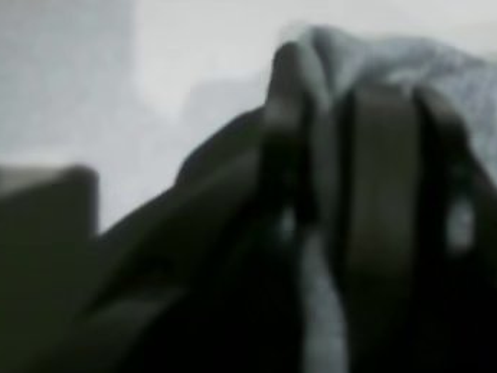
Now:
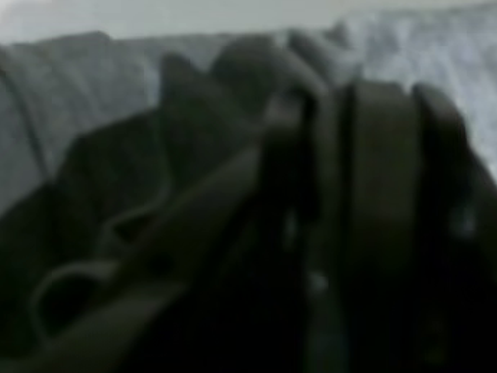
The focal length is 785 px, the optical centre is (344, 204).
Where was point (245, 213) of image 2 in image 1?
on the gripper
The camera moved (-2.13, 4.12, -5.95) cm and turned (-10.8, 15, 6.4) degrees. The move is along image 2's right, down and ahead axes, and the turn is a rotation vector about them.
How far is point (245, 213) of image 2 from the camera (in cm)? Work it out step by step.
In image 1: it moves with the camera, so can't triangulate
Estimated depth ≈ 9.6 cm
